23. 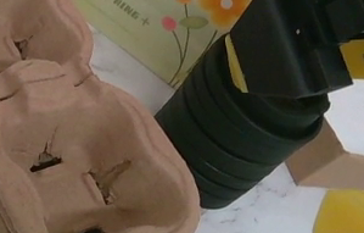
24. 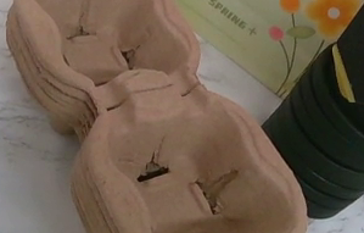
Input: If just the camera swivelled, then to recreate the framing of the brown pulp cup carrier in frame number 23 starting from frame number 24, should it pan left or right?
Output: right
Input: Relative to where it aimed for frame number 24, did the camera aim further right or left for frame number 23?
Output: right
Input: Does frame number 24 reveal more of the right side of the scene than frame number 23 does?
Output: no
